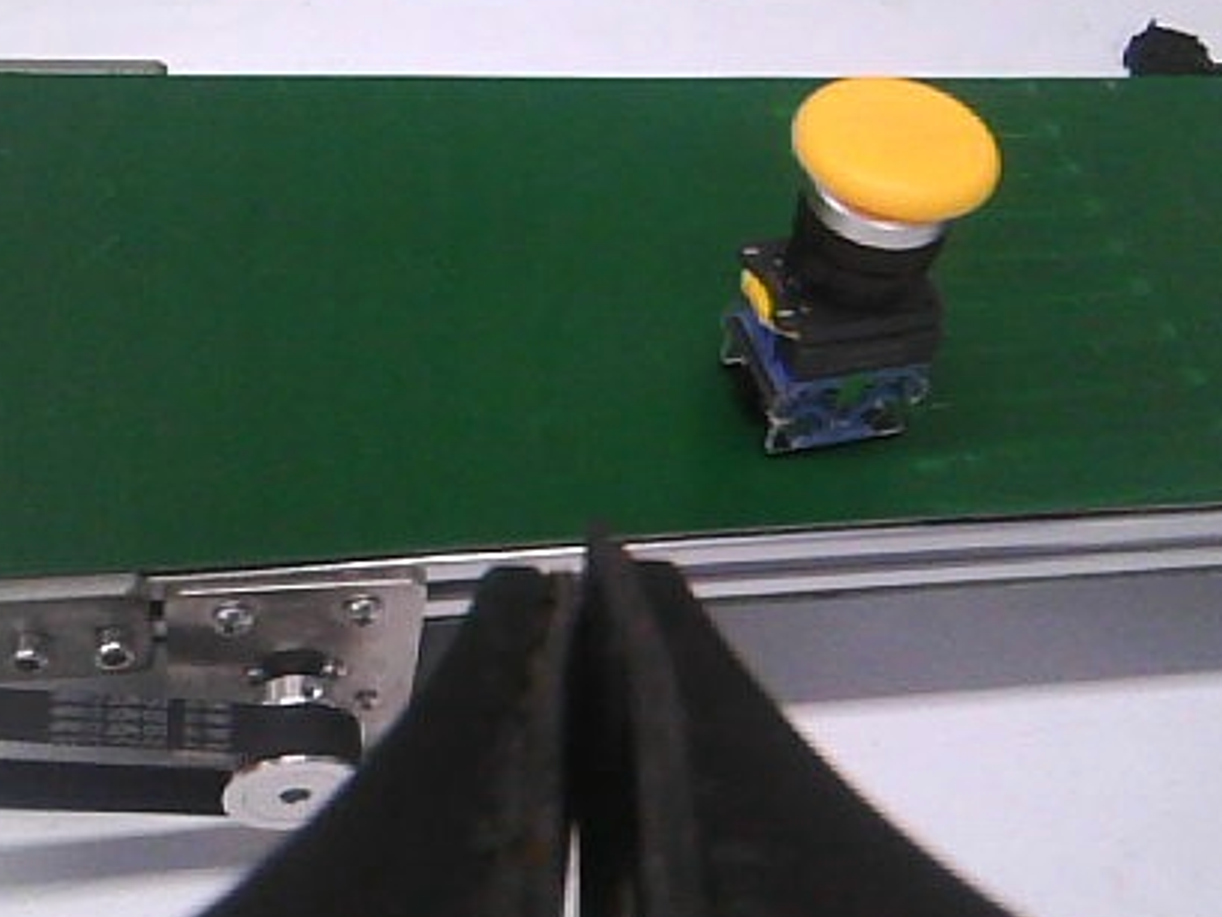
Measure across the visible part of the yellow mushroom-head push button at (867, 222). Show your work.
True size ≈ 8.0 cm
Endpoints: (790, 450), (915, 82)
Size in pixels = √((915 - 790)² + (450 - 82)²) = 389 px
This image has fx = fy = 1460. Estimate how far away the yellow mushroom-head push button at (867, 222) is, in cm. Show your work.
Distance from the camera = focal length × true size / size in pixels = 1460 × 8.0 / 389 = 30.0 cm
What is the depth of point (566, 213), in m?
0.36
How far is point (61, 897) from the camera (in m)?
0.30
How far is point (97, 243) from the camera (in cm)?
33.1
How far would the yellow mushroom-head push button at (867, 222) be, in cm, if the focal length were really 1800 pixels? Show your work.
Distance from the camera = focal length × true size / size in pixels = 1800 × 8.0 / 389 = 37.0 cm
